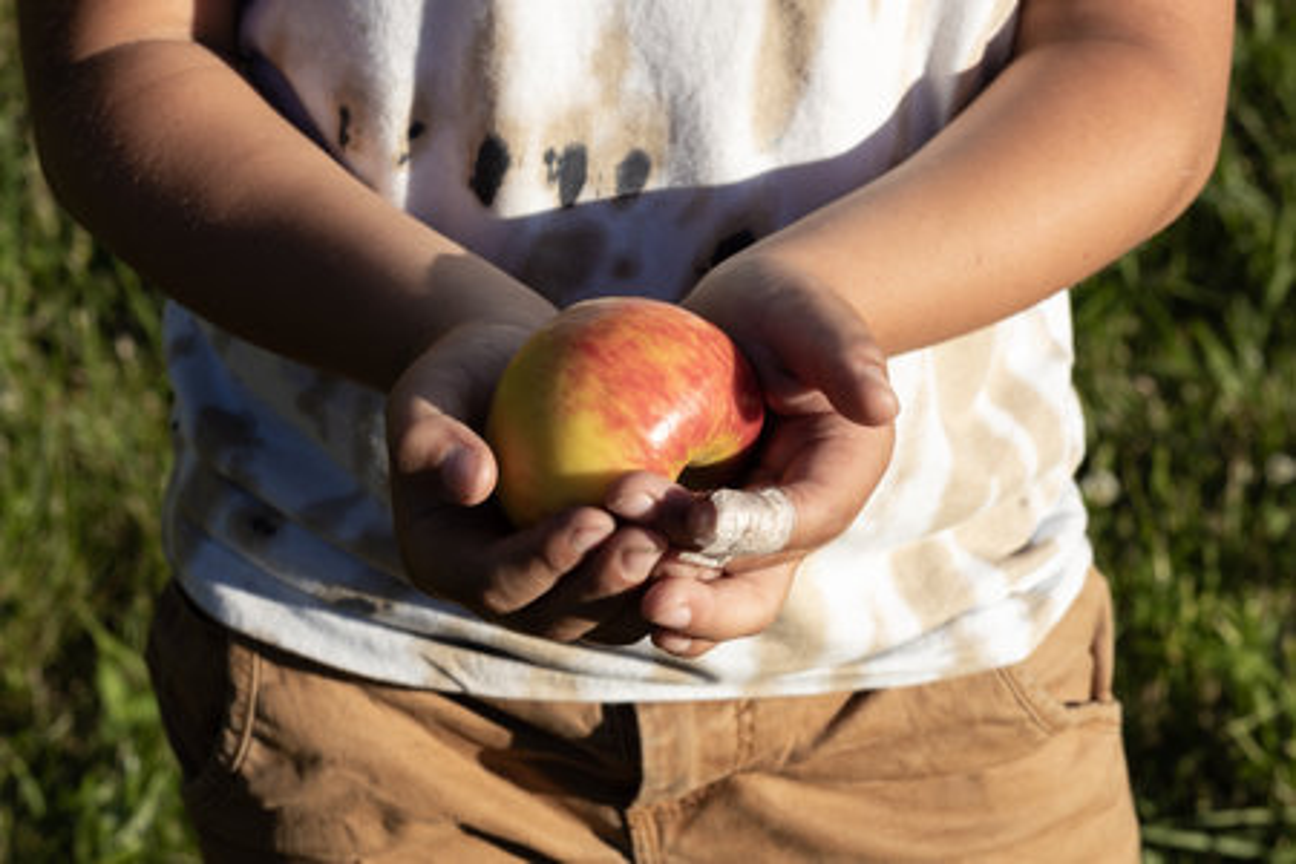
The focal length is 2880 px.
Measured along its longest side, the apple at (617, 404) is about 0.070 metres.
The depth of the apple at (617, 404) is 0.749 metres.
